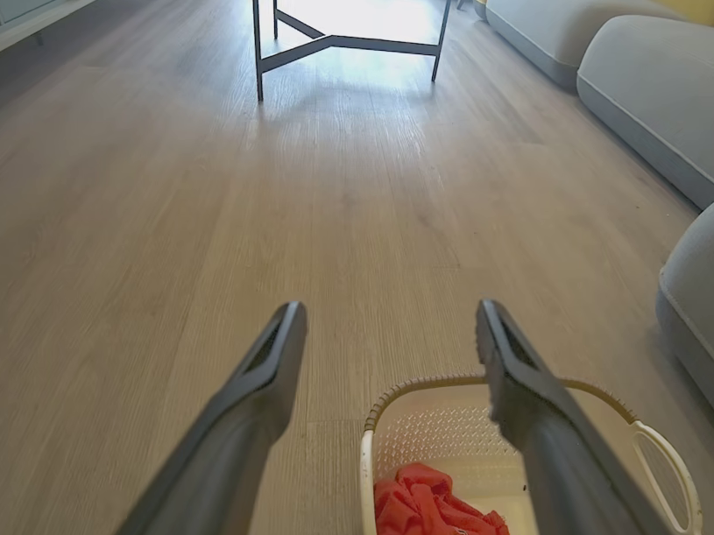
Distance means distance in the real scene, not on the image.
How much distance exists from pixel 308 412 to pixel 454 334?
0.267 metres

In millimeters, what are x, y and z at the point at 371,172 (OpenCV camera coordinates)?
(37, -239, 1073)

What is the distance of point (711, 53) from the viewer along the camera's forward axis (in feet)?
3.315

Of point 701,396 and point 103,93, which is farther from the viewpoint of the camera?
point 103,93

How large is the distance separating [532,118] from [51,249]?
4.585 feet

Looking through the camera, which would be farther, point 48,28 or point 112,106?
point 48,28

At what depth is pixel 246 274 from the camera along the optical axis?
786 millimetres

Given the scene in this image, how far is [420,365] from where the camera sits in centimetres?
65.5

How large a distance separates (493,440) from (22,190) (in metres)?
1.014

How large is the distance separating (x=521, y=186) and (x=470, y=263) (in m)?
0.372

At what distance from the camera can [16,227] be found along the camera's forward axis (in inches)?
33.30

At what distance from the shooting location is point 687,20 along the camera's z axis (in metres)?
1.481

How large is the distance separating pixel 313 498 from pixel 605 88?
1516 mm

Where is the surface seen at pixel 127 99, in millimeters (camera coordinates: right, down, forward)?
(-651, -480, 1267)

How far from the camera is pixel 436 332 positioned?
0.706 m

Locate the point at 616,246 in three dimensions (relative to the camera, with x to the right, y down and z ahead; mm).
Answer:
(594, -48, 921)

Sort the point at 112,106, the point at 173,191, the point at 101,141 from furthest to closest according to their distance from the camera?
the point at 112,106, the point at 101,141, the point at 173,191

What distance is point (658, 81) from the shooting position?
3.693ft

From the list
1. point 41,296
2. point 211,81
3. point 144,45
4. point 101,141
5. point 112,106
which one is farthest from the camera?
point 144,45

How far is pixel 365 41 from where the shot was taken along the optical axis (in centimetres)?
150.3

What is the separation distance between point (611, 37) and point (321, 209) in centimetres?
120.4

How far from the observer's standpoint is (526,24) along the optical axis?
188.7 cm

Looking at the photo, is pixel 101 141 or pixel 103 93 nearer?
pixel 101 141
